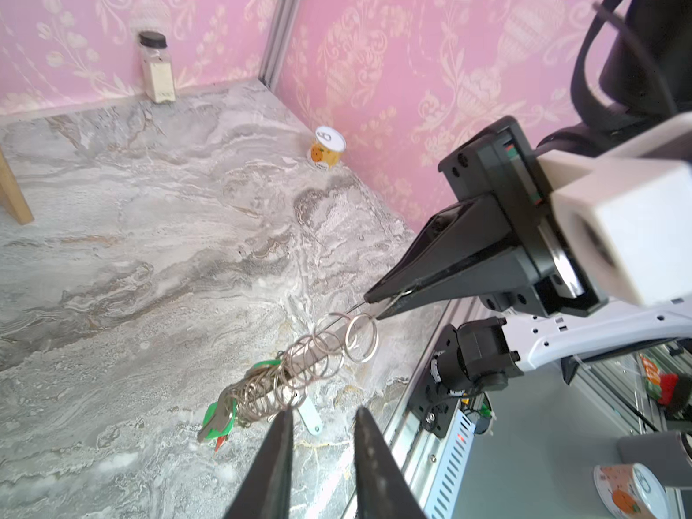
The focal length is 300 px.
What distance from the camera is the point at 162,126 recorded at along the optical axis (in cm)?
54.2

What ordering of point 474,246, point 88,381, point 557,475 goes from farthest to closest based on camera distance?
1. point 557,475
2. point 88,381
3. point 474,246

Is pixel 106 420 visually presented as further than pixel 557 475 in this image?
No

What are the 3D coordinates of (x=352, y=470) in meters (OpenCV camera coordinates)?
(0.007, 0.259, 0.398)

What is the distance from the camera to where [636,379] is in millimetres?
839

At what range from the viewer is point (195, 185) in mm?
509

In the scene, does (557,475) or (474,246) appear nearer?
(474,246)

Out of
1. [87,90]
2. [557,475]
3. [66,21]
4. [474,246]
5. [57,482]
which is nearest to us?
[474,246]

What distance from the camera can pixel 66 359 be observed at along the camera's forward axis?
0.31 metres

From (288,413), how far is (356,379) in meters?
0.40

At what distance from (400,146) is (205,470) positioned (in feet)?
2.26

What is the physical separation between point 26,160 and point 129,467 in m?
0.42

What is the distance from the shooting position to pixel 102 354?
329mm

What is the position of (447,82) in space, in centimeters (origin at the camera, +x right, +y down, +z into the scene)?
(20.5, -33.9, 62.0)

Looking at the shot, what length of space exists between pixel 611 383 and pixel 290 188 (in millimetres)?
882

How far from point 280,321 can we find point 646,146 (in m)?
0.43

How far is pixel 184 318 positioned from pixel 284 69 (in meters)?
0.69

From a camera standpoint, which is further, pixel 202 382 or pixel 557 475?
pixel 557 475

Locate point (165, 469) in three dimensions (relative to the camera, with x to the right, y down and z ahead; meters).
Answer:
(-0.195, 0.210, 0.308)

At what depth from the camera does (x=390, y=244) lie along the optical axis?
67.0 cm

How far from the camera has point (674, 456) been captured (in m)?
0.59

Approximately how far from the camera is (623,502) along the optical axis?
544mm

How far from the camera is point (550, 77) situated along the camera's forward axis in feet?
1.77
